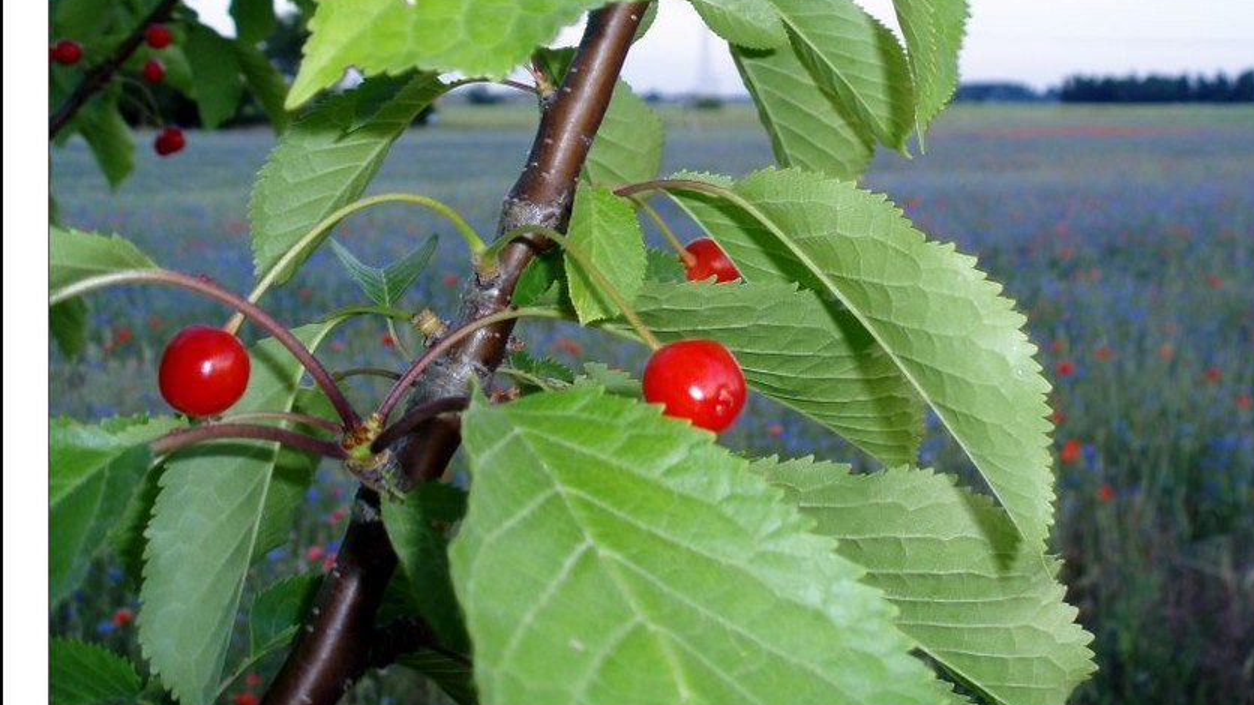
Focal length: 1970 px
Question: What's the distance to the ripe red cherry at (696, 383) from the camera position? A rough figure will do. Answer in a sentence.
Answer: The estimated depth of the ripe red cherry at (696, 383) from the camera is 33 cm.

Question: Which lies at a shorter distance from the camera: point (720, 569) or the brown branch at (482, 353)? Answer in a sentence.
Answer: Of the brown branch at (482, 353) and point (720, 569), the one nearer the lens is point (720, 569).

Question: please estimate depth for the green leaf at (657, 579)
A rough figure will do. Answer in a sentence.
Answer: The distance between the lens and the green leaf at (657, 579) is 28 cm.

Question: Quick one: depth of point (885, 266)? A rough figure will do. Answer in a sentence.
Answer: Relative to the camera, point (885, 266) sits at a depth of 35 cm.

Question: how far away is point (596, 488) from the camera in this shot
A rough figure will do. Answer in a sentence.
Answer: The depth of point (596, 488) is 29 cm.

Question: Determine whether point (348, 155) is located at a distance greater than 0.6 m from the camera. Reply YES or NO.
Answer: NO.

